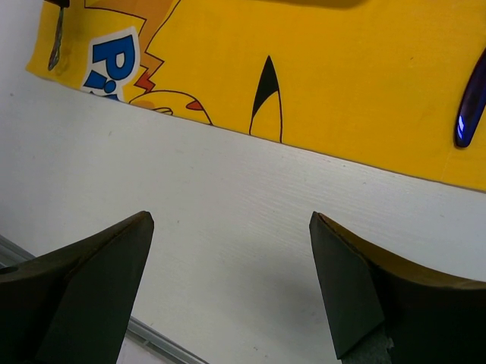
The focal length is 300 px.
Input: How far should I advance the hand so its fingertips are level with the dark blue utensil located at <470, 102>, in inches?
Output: Roughly 4.7 in.
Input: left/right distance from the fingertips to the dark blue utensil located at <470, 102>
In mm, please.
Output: Right 187 mm.
